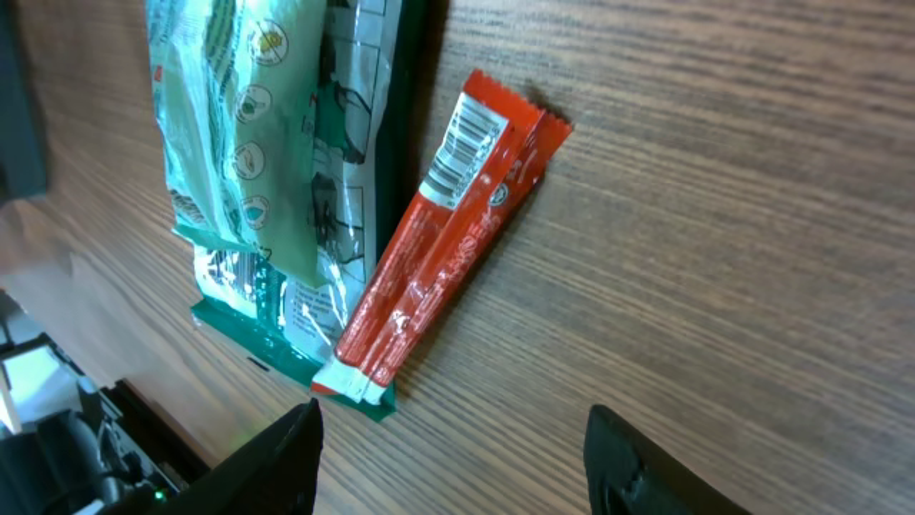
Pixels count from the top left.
Still short of the packet at <503, 136> after the jaws advance 20 cm straight ahead? no
Does the packet at <503, 136> appear on the left or right relative to the tool tip? right
In the gripper's camera frame: up or down to point at the packet at <503, 136>? up
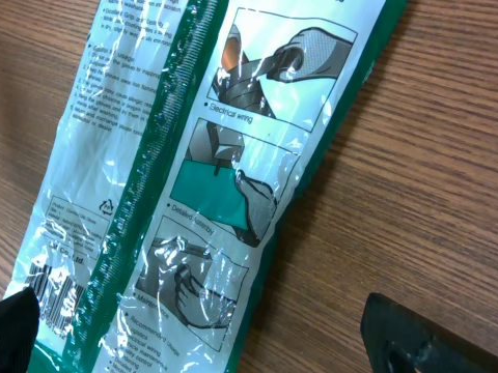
Still short of the packet at <218, 84> after the jaws advance 4 cm straight ahead? yes
Does the barcode at <59, 293> appear on the left or right relative to the tool tip? left
In the gripper's camera frame: up or down to point at the packet at <218, 84>? up
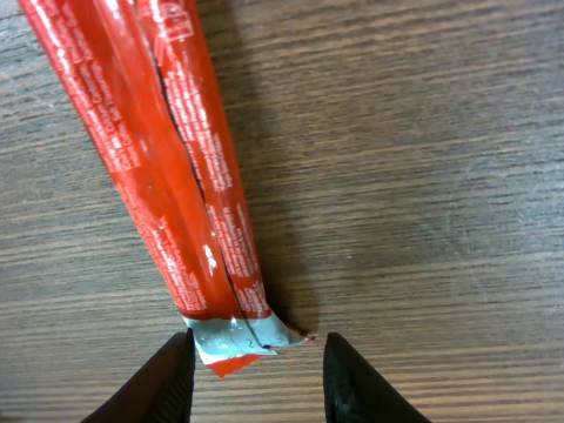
Does the red snack packet at <106, 41> appear on the left or right relative to the tool tip? left
In the gripper's camera frame: up or down to point at the red snack packet at <106, 41>? up
